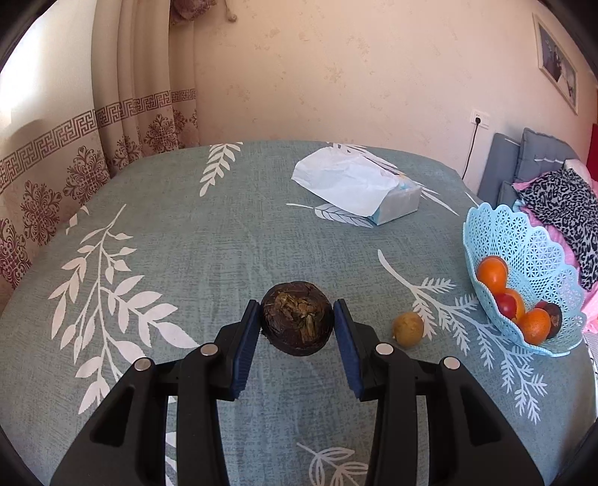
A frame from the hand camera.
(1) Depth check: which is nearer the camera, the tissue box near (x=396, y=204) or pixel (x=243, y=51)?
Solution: The tissue box near (x=396, y=204) sits closer.
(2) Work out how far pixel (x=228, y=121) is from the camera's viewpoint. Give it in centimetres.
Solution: About 91.3 cm from the camera.
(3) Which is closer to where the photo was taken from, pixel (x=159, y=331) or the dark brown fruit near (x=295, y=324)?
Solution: The nearer one is the dark brown fruit near (x=295, y=324).
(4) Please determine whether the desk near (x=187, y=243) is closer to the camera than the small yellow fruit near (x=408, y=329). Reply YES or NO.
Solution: NO
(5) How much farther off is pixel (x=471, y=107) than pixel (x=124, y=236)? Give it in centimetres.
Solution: Around 62.7 cm deeper.
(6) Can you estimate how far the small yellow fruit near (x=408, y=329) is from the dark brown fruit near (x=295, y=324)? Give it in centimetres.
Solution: Looks like 9.6 cm.
